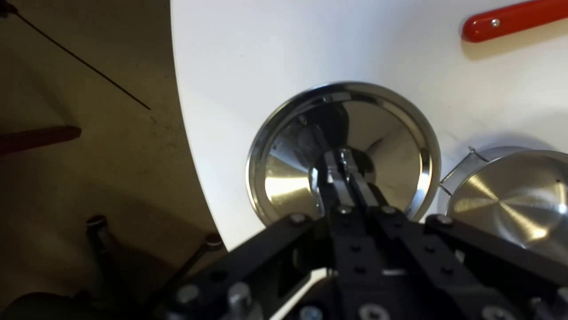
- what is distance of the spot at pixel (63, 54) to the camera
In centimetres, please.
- The depth is 114.2 centimeters.
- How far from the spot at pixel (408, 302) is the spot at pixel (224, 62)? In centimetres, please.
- approx 22.3 centimeters
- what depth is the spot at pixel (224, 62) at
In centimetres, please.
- Depth: 25.9 centimeters.
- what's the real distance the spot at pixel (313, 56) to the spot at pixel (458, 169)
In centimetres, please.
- My estimate is 13.4 centimeters.
